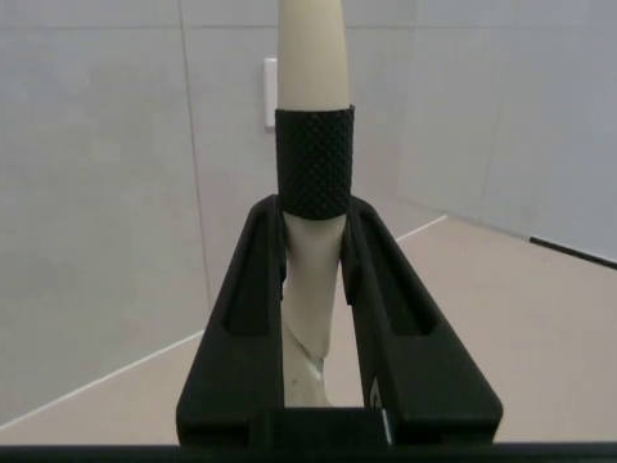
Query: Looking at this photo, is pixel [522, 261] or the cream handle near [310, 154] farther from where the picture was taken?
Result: pixel [522, 261]
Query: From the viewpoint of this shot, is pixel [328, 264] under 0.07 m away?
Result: no
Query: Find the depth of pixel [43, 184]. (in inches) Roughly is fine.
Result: 13 in
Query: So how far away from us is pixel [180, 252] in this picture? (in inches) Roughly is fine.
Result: 18 in
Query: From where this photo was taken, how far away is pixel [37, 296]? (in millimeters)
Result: 368 mm
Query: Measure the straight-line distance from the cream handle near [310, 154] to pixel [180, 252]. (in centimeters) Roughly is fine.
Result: 39 cm
